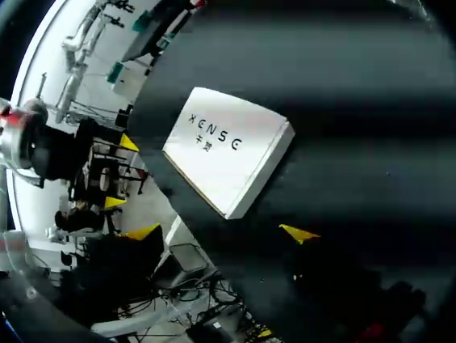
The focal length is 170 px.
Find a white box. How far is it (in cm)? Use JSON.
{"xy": [226, 143], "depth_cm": 23.4}
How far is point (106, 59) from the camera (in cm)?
189.9
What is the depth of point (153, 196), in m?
1.763
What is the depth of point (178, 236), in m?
1.353
